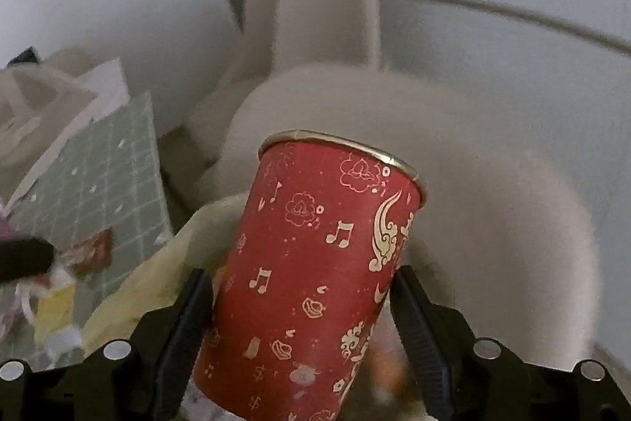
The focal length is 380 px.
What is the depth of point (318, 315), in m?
0.096
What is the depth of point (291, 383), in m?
0.093
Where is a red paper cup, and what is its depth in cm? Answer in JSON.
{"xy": [332, 207], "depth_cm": 10.1}
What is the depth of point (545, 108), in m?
0.619
